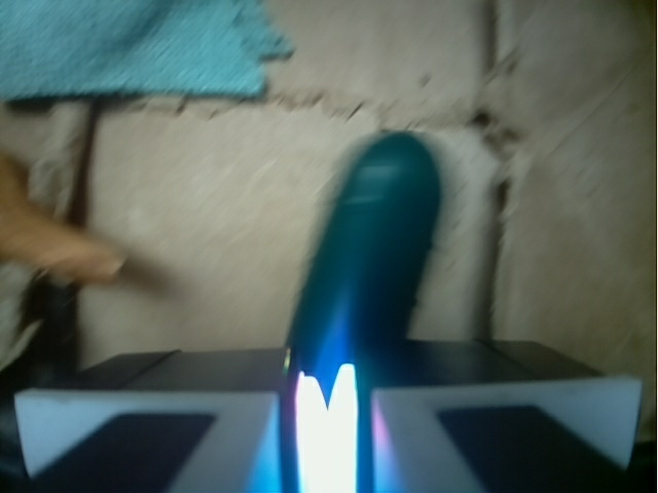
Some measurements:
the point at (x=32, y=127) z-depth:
3.4 inches
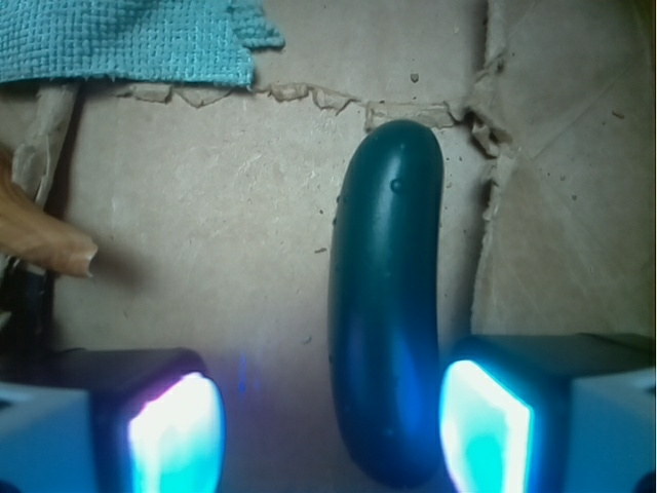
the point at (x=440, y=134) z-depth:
3.2 inches
